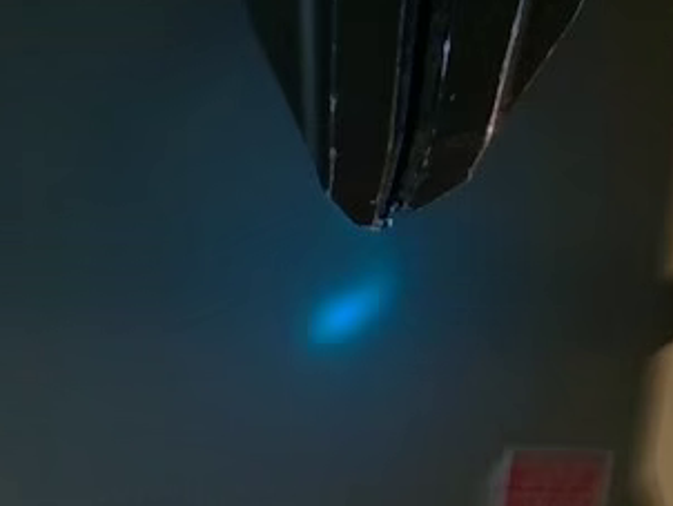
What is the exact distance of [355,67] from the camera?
0.080 meters

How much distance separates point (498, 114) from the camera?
0.298ft

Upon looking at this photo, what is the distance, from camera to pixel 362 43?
0.252ft

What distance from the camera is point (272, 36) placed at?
0.084 meters

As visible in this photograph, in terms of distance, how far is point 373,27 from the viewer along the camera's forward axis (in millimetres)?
75

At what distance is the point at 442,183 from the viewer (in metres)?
0.100
